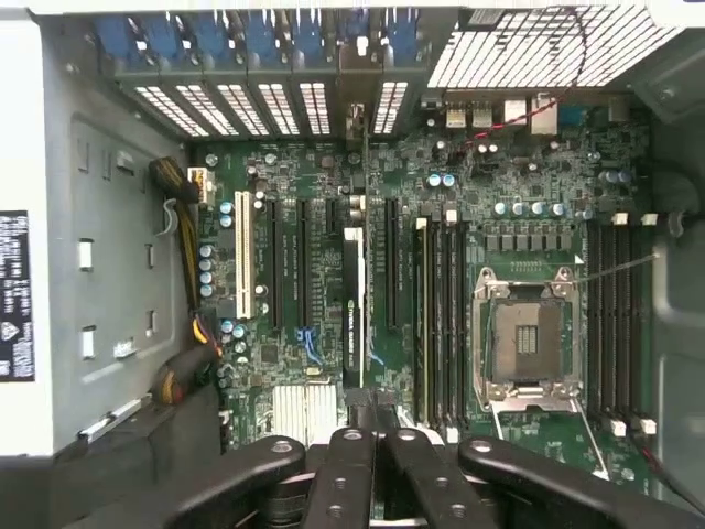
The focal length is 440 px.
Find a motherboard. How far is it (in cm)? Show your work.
Position in the image: (444, 269)
Opposite edges: (219, 328), (649, 297)
Size in the image = √((649 - 219)² + (328 - 297)²) = 431 px
Physical size ≈ 30.5 cm
Distance = focal length · physical size / size in the image = 440 · 30.5 / 431 = 31.1 cm
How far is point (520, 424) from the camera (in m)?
0.308
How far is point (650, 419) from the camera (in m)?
0.299
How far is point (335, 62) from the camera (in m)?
0.197
